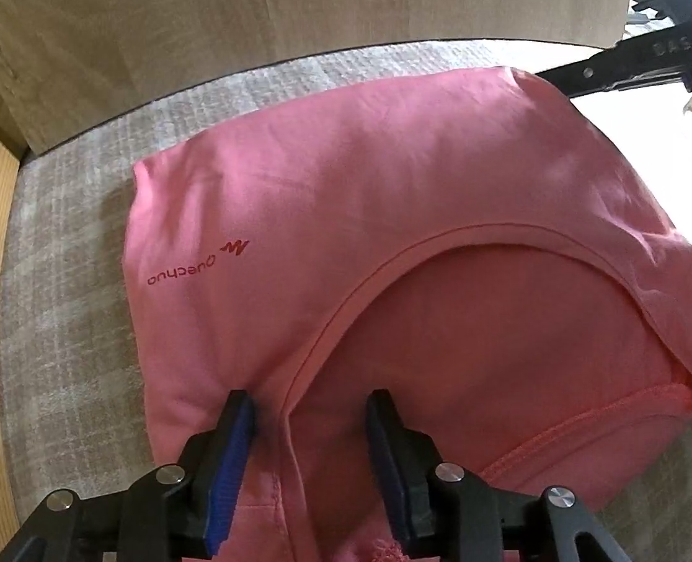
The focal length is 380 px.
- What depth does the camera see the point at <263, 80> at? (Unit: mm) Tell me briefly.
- Along the camera's viewing axis, the point at <263, 80> is 199mm out.
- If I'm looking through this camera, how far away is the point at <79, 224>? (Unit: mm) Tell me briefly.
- Measured from the camera, the point at <79, 224> is 152mm away.
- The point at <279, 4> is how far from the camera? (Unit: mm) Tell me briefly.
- The camera is separated from the point at <279, 4> by 190mm.
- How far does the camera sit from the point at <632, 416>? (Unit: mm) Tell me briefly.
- In this image, the depth of the point at <632, 416> is roughly 111mm.
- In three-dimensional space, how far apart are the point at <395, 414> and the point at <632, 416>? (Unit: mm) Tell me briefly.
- The segment joining the point at <395, 414> and the point at <632, 416> has a length of 100mm.
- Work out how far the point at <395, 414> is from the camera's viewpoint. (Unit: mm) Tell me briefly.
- From the viewpoint of this photo, the point at <395, 414> is 103mm away.
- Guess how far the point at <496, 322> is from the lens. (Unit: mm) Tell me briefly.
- The camera is separated from the point at <496, 322> by 125mm.
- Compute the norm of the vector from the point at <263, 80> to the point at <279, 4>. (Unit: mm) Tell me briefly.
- The actual distance between the point at <263, 80> and the point at <279, 4> is close to 57mm.
